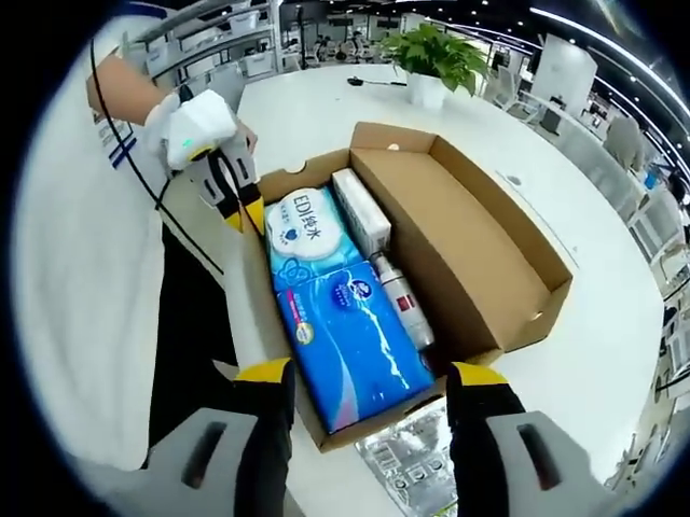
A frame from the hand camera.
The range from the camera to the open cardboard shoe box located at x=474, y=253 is 20.9 cm.
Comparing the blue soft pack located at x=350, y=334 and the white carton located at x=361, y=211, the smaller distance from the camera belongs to the blue soft pack.
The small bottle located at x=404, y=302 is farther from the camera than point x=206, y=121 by 9.4 cm.
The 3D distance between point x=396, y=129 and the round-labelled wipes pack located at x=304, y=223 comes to 19.4 cm.
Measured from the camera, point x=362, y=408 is 14.9 cm away.
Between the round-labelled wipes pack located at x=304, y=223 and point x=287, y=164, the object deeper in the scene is point x=287, y=164.
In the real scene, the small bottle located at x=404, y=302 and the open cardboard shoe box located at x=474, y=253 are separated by 8.7 cm, point to point.
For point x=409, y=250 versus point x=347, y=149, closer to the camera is point x=409, y=250.
